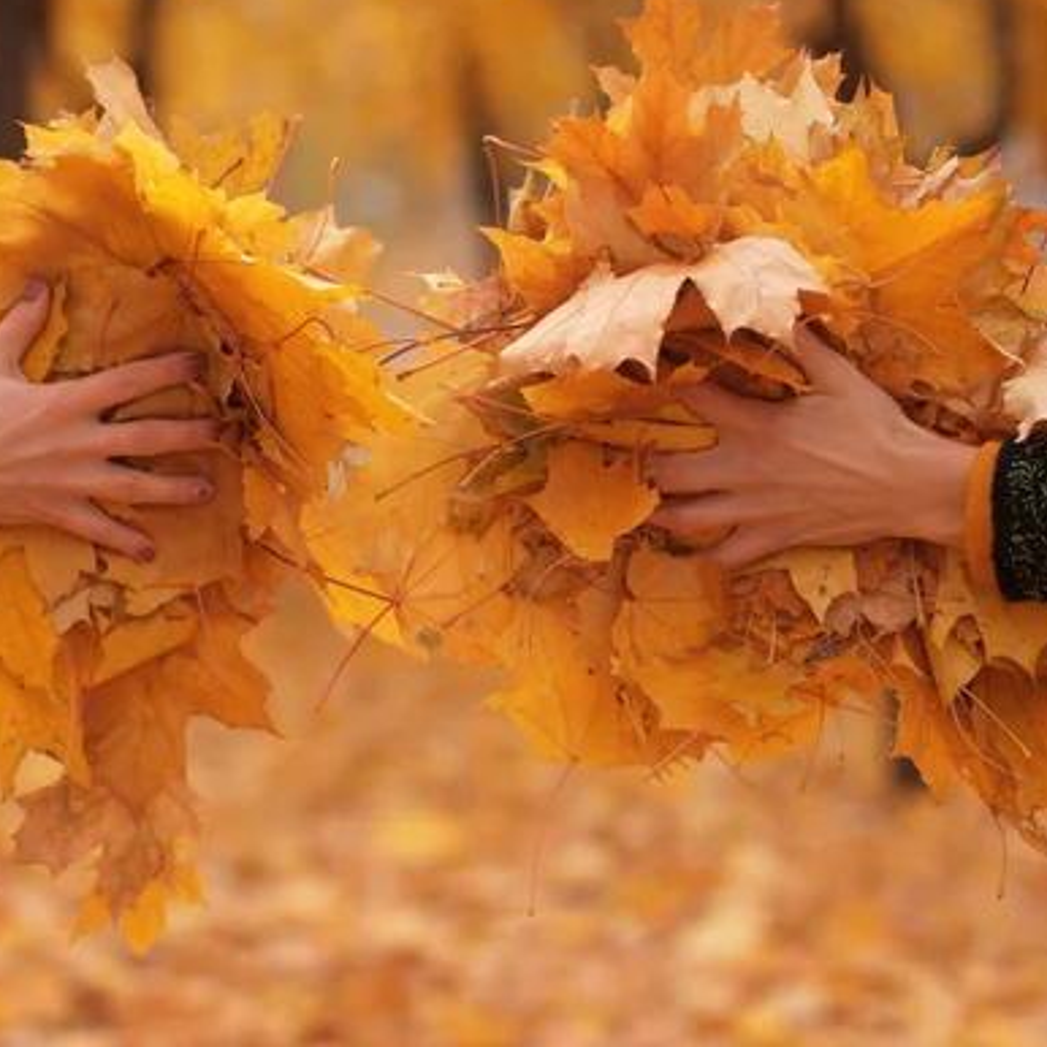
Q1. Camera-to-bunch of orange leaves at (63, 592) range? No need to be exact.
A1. 1.3 m

